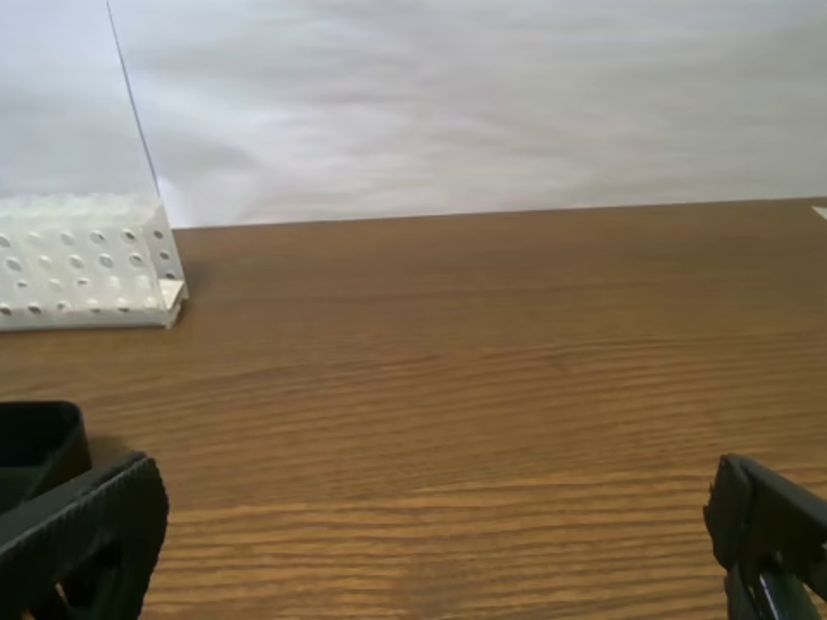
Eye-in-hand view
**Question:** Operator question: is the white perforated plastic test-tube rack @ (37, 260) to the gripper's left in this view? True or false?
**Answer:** True.

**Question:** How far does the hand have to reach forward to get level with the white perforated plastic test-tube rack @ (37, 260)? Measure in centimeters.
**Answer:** 31.0 centimeters or so.

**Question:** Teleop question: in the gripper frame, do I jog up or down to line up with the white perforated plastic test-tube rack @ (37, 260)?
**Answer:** Move the gripper down.

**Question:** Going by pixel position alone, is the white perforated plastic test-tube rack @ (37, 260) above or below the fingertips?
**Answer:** In the photo, the white perforated plastic test-tube rack @ (37, 260) is above the fingertips.

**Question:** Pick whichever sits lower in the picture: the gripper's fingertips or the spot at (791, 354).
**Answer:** The gripper's fingertips are lower in the picture.

